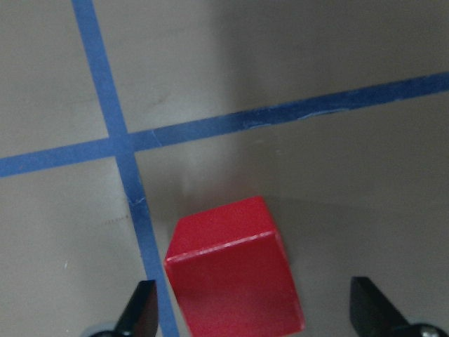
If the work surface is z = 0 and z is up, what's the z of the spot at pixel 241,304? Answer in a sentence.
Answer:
Its height is 2.0 inches.
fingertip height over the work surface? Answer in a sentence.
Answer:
I'd estimate 1.2 inches.
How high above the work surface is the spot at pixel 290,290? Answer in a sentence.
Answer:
It's 2.0 inches up.
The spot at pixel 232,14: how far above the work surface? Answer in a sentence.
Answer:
Its height is 0.0 inches.
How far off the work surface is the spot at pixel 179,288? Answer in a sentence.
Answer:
Its height is 2.0 inches.
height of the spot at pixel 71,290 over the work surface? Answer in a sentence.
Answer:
Its height is 0.0 inches.
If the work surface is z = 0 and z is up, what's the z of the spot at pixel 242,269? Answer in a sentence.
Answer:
Its height is 2.0 inches.
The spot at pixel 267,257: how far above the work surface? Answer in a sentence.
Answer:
It's 2.0 inches up.
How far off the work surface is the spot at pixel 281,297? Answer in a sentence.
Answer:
It's 2.0 inches up.
